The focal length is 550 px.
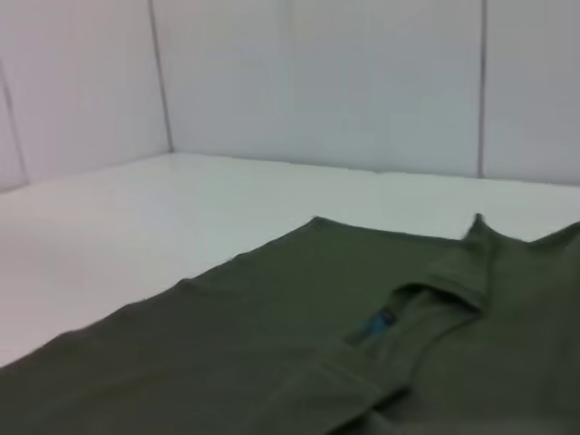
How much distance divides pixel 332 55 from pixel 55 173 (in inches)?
24.20

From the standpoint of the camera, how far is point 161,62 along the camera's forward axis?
1.349 m

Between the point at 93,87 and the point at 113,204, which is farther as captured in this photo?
the point at 93,87

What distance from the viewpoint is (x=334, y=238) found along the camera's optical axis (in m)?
0.689

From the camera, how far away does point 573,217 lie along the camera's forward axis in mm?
713

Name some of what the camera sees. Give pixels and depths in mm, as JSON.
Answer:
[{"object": "shirt", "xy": [272, 316], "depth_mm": 501}, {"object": "label", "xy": [376, 323], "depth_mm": 472}]

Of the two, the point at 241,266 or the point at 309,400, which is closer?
the point at 309,400

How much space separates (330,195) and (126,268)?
38.6cm

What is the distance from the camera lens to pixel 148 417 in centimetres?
37.1

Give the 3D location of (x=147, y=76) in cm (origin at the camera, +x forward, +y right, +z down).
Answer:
(132.4, -32.5, -34.5)

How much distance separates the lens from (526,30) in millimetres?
853

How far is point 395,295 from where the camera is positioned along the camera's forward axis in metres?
0.510

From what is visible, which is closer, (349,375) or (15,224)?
(349,375)

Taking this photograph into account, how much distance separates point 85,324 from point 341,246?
300 millimetres

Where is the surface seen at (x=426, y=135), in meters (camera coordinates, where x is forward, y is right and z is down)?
(1.001, 0.258, -0.155)

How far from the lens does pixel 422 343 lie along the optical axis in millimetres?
440

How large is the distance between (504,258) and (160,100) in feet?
3.319

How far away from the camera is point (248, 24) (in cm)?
117.6
